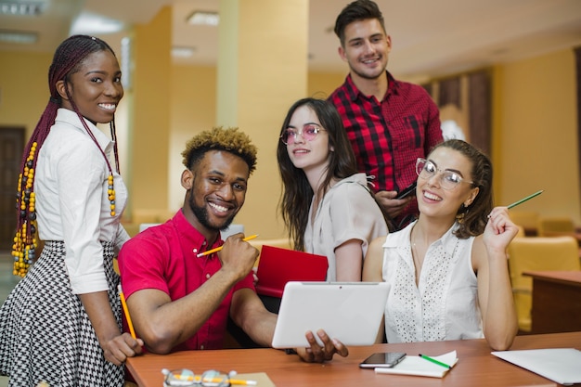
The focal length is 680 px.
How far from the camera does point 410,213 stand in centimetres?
315

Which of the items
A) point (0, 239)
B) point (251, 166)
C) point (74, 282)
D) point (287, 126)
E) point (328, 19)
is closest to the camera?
point (74, 282)

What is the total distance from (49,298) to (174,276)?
383 mm

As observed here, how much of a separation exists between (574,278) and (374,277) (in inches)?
84.7

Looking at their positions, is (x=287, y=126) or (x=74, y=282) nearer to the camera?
(x=74, y=282)

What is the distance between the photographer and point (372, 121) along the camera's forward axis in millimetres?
3211

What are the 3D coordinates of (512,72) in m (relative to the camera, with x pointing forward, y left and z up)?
(11.45, -3.74, 2.03)

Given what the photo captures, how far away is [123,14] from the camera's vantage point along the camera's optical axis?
8.36 m

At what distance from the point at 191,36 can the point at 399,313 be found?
9453 mm

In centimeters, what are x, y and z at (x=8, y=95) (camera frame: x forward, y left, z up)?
(1280, 530, 185)

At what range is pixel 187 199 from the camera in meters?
2.29

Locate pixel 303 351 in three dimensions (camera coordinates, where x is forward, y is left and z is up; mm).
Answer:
(1909, -38, -443)

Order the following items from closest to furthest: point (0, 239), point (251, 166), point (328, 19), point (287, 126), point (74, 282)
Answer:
point (74, 282), point (251, 166), point (287, 126), point (328, 19), point (0, 239)

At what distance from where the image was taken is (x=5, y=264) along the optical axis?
11.3 metres

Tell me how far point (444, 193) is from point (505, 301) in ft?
1.45

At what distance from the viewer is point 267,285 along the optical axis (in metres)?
2.53

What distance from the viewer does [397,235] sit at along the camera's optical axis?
255cm

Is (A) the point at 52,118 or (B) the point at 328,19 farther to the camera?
(B) the point at 328,19

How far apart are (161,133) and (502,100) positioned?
6.10 meters

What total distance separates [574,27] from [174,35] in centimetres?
608

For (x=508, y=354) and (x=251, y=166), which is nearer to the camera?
(x=508, y=354)

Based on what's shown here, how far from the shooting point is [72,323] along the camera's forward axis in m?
2.03

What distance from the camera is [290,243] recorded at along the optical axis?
324 cm
